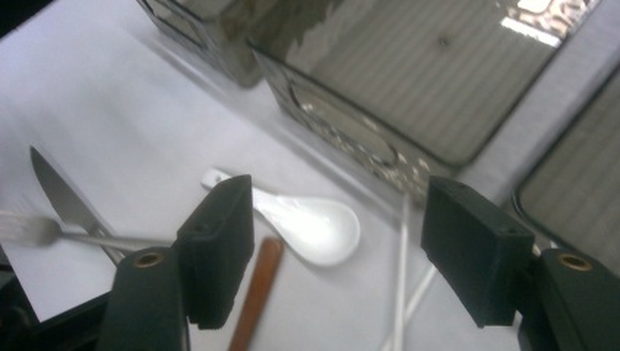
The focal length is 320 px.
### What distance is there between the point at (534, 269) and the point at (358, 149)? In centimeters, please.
15.3 cm

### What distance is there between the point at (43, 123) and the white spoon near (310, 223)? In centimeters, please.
29.3 cm

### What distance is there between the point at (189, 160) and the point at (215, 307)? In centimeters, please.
21.4 cm

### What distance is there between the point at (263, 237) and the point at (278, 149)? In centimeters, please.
7.0 cm

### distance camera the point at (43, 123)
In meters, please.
0.312 m

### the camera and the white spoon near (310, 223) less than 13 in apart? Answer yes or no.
Yes

